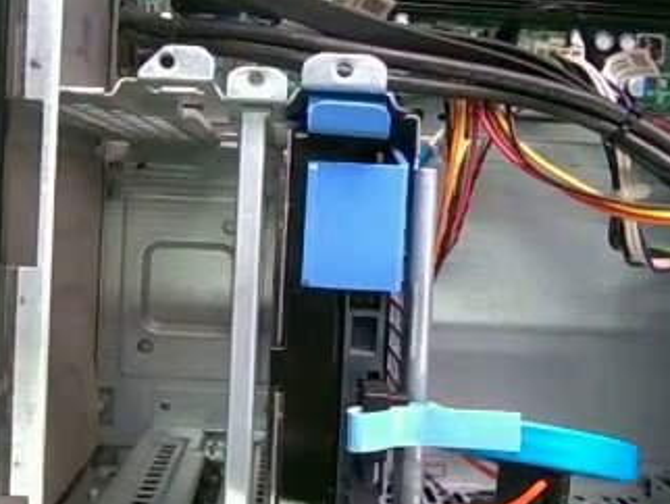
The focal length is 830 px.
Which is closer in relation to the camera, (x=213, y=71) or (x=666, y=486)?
(x=213, y=71)

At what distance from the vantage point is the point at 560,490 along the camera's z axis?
0.589 feet

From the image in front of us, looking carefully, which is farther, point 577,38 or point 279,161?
point 577,38

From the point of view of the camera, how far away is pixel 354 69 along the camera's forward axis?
166 mm

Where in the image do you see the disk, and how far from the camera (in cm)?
(352, 223), 16.8 cm

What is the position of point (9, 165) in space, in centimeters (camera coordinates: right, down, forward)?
(-6.0, -1.6, 15.0)

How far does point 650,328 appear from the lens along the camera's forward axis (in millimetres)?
336

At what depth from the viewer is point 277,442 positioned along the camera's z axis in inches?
6.91

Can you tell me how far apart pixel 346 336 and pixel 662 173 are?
13.3 cm

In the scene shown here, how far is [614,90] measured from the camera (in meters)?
0.27

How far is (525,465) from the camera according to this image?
7.12 inches

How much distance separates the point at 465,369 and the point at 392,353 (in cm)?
16.0

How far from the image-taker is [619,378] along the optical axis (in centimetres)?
33.6

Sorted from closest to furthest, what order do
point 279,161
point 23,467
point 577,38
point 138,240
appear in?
point 23,467, point 279,161, point 577,38, point 138,240

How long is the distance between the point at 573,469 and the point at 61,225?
168 mm

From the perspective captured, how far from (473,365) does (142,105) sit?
19.0 centimetres

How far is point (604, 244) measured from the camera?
33.4 cm

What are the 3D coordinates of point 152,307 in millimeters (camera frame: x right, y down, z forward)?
(-71, 21, 320)
